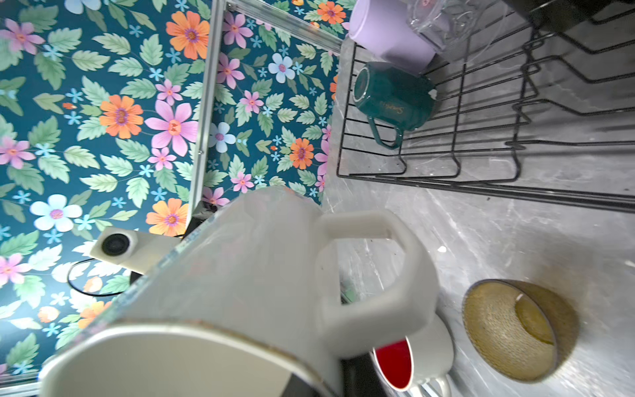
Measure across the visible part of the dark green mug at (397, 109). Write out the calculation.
True size ≈ 12.1 cm
Opposite edges: (353, 92), (426, 120)
Size in pixels = √((426 − 353)² + (120 − 92)²) = 78 px
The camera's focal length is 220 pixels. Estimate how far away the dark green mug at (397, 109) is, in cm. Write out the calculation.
Depth = focal length × true size / size in pixels = 220 × 12.1 / 78 = 34.1 cm
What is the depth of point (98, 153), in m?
0.587
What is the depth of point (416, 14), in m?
0.281
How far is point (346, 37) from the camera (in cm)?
75.6
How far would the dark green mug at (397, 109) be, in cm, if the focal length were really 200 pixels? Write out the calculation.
Depth = focal length × true size / size in pixels = 200 × 12.1 / 78 = 31.0 cm
